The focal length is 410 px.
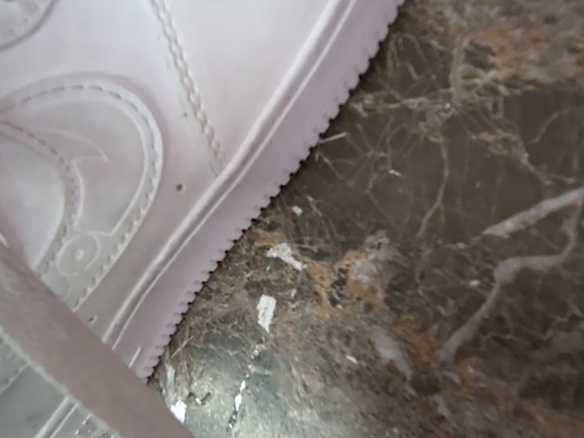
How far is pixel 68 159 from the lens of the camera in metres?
0.096

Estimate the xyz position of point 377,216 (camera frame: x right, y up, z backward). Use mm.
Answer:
(25, 0, -132)

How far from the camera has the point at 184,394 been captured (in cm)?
14.8

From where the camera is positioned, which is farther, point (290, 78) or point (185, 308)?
point (185, 308)

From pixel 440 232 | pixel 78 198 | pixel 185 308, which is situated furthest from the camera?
pixel 185 308

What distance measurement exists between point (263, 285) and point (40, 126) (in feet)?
0.270

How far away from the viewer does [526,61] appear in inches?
4.88

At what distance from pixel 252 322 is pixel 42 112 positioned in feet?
0.291

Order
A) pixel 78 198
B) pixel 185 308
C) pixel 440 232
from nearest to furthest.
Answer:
pixel 78 198, pixel 440 232, pixel 185 308

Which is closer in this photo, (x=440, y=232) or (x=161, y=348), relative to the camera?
(x=440, y=232)

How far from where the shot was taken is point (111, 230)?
11.2cm

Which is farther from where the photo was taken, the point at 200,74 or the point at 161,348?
the point at 161,348

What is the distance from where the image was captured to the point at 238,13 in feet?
0.368

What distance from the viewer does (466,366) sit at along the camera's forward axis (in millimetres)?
119

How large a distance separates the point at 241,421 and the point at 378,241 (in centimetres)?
7.6

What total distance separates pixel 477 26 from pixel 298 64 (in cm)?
5.2

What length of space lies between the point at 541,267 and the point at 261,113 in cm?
8.4

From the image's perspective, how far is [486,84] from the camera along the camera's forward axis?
126 mm

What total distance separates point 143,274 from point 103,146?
0.041 meters

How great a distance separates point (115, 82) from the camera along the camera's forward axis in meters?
0.100

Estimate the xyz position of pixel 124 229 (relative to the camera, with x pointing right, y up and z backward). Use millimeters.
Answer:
(-49, -3, -114)

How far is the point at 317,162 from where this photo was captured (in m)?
0.140

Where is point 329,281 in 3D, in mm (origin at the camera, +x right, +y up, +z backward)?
(11, -20, -134)
